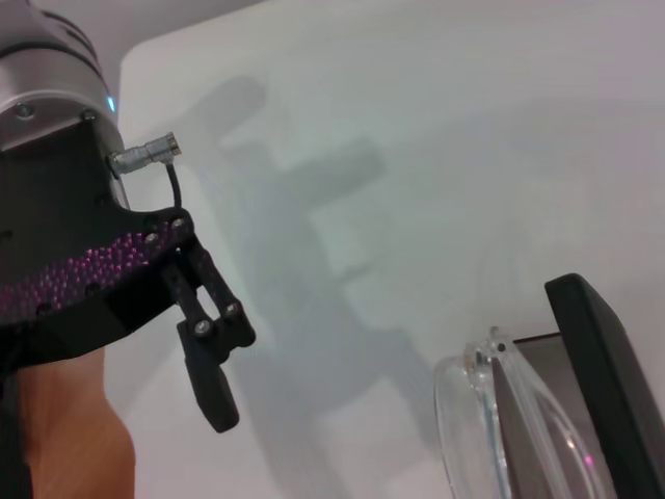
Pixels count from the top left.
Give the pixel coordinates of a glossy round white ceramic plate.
Can't see any glossy round white ceramic plate
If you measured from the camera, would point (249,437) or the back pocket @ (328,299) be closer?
Not found
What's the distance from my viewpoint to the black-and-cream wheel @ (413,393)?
No black-and-cream wheel in view
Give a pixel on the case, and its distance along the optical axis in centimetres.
(594,343), 26.8 centimetres
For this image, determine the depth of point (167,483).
35.3 centimetres
